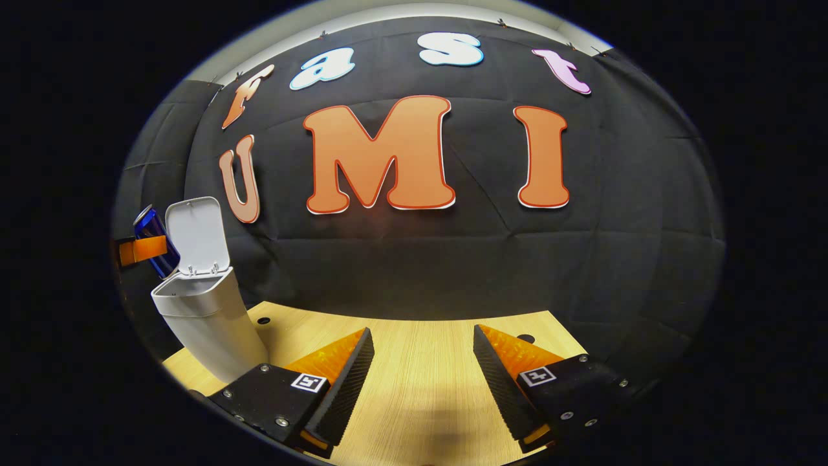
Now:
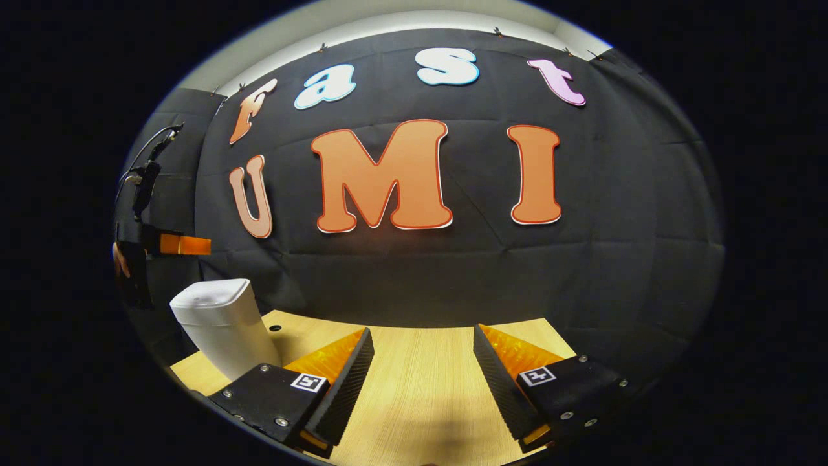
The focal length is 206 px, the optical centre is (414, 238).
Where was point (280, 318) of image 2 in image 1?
[269, 310]
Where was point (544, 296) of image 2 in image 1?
[550, 286]
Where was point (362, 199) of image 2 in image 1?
[356, 176]
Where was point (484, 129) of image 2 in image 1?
[490, 108]
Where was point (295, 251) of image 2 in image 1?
[284, 236]
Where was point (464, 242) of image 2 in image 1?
[467, 225]
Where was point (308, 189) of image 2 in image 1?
[299, 168]
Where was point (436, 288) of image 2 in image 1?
[436, 276]
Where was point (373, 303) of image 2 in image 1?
[367, 293]
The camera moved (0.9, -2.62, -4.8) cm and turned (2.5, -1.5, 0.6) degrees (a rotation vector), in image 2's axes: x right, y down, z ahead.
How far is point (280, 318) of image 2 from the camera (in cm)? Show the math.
In image 1: (269, 310)
Lens distortion: too large to triangulate
Depth by eye ≈ 62.4 cm
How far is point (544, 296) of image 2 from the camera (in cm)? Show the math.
In image 1: (550, 286)
Lens distortion: too large to triangulate
Depth by eye ≈ 55.6 cm
